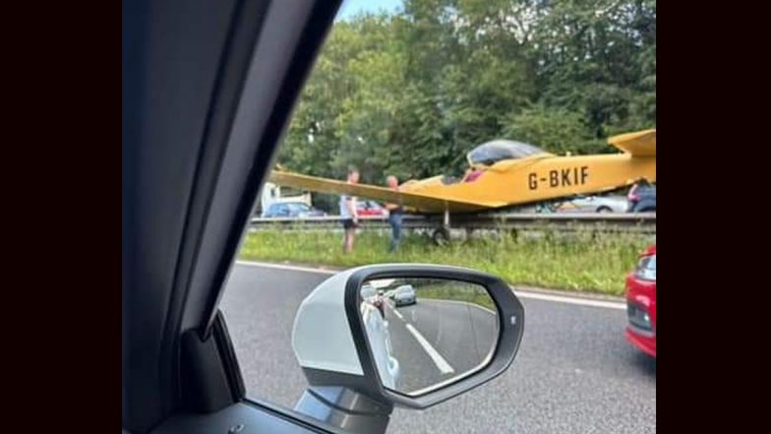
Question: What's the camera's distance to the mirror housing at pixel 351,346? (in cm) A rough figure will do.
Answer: Close to 102 centimetres.

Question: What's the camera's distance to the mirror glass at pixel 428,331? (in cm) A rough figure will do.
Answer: Close to 104 centimetres.

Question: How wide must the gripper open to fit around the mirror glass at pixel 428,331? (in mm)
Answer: About 143 millimetres.

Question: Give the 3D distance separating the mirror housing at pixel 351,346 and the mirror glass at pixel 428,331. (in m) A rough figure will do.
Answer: Close to 0.09 metres.

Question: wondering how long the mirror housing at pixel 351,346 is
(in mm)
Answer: About 243 millimetres.

